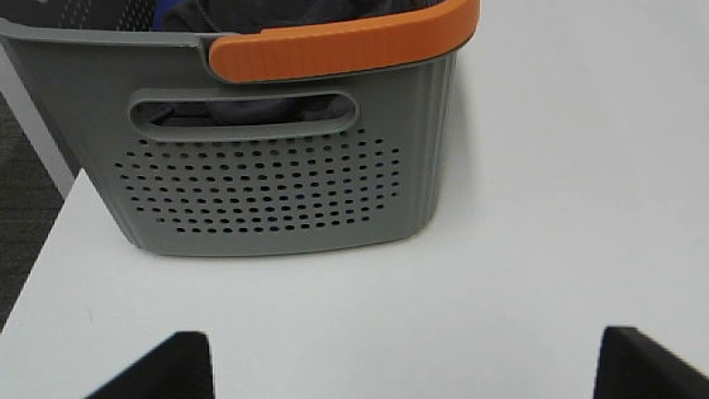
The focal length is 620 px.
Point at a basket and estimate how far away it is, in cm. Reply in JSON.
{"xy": [350, 180], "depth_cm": 39.4}
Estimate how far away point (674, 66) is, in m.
0.61
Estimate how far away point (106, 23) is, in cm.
48.3
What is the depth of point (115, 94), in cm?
32.3
